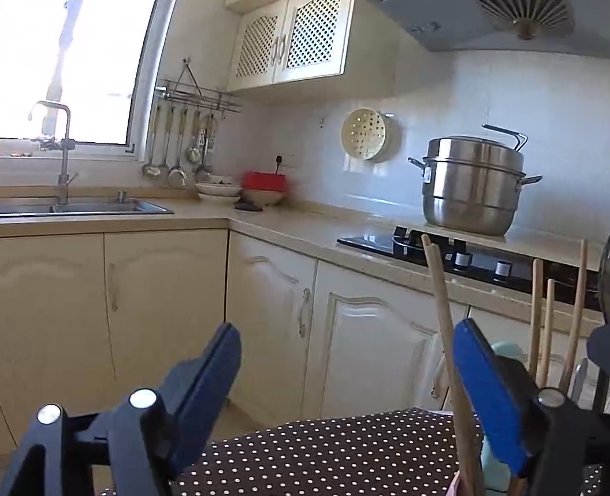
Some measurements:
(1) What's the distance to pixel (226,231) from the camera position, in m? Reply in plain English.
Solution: Looks like 1.177 m.
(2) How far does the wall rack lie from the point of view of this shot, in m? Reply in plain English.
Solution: Somewhere near 1.515 m.
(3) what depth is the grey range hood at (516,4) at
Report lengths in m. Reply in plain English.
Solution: Around 0.701 m.
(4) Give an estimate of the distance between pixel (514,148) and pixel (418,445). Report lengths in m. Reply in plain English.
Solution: Best guess: 0.906 m.
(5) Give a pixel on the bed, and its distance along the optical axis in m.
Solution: I can't spot any bed.
